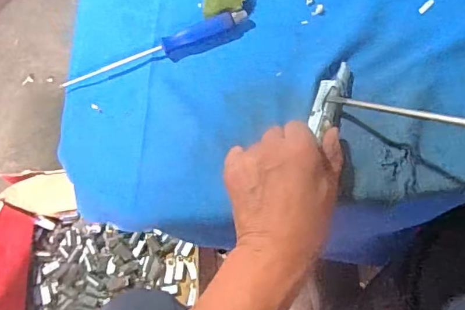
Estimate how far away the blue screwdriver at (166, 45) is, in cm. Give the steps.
Edge pixels: (63, 87), (248, 13)
Actual span across the line of sight: about 20.0 cm
Span in pixels = sqrt((248 - 63)^2 + (87 - 13)^2) = 199 px
Focal length: about 450 px
Depth = focal length * actual span / span in pixels = 450 * 20.0 / 199 = 45.2 cm
